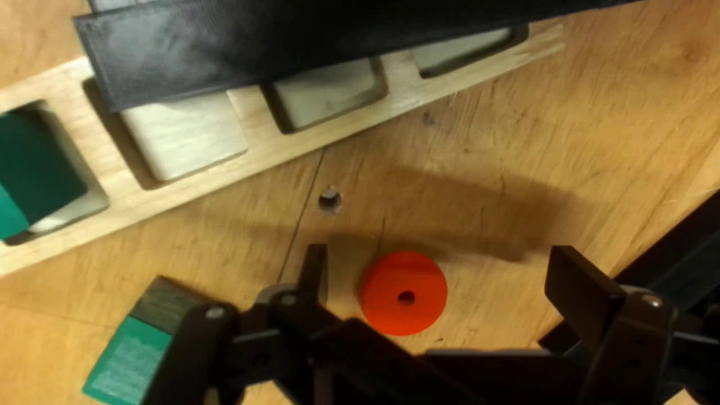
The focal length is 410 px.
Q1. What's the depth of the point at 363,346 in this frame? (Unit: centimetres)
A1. 8.9 centimetres.

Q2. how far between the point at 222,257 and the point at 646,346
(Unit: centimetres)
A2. Close to 14.0 centimetres.

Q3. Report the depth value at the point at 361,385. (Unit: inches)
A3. 3.2 inches, roughly.

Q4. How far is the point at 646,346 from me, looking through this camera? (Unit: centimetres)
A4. The camera is 9.0 centimetres from the point at 646,346.

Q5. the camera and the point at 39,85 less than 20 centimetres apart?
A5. yes

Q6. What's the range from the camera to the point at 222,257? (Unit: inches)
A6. Maybe 6.5 inches.

